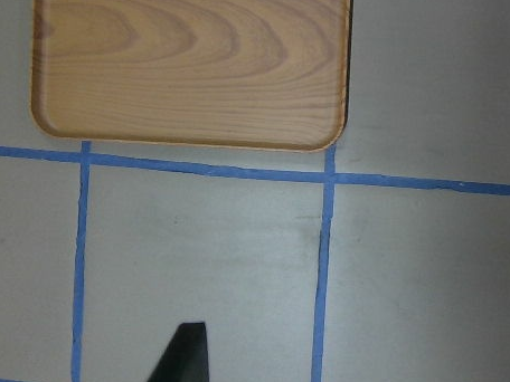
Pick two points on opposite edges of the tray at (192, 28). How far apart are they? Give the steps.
True size: about 30.7 cm
Edges: (33, 20), (347, 33)
Size in pixels = sqrt((347 - 33)^2 + (33 - 20)^2) = 314 px
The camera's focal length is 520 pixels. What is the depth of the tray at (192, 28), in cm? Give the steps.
Distance from the camera = focal length * true size / size in pixels = 520 * 30.7 / 314 = 50.8 cm
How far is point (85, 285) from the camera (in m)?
0.513
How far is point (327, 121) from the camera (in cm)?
48.5
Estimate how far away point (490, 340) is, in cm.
48.1
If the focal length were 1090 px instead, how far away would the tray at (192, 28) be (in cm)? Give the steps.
Distance from the camera = focal length * true size / size in pixels = 1090 * 30.7 / 314 = 106.6 cm
